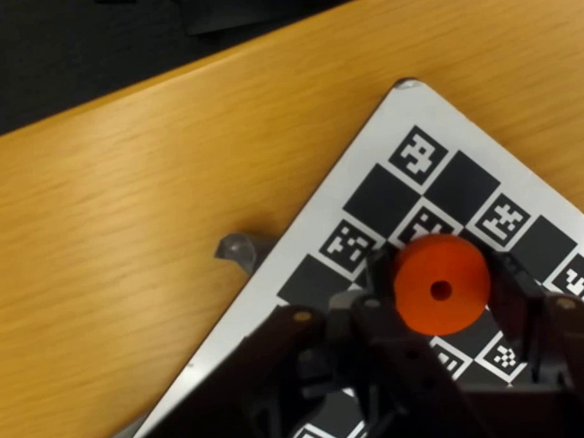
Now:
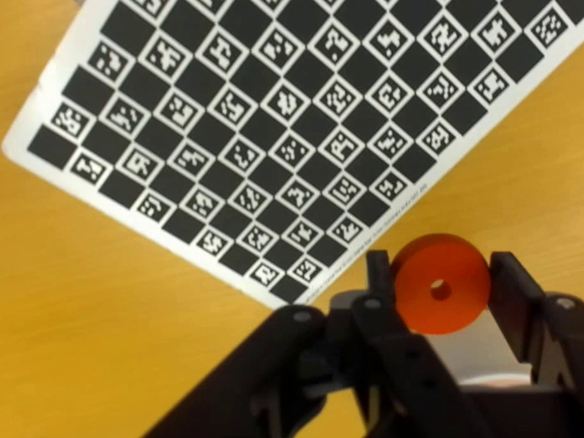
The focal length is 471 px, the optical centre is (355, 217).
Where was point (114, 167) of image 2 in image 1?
out of view
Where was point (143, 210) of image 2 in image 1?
out of view
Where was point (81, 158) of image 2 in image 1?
out of view
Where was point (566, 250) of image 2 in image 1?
out of view
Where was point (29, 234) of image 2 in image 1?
out of view
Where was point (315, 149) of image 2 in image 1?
out of view
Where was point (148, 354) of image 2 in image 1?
out of view
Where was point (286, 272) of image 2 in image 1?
out of view
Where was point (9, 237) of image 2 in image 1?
out of view
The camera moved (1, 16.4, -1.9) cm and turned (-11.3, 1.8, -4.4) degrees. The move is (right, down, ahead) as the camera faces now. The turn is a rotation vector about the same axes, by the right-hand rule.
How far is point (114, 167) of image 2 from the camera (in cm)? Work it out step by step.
Match in image 1: out of view, so can't triangulate
Depth by eye ≈ 26.3 cm
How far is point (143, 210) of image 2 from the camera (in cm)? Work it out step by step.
Match in image 1: out of view, so can't triangulate
Depth by eye ≈ 27.8 cm
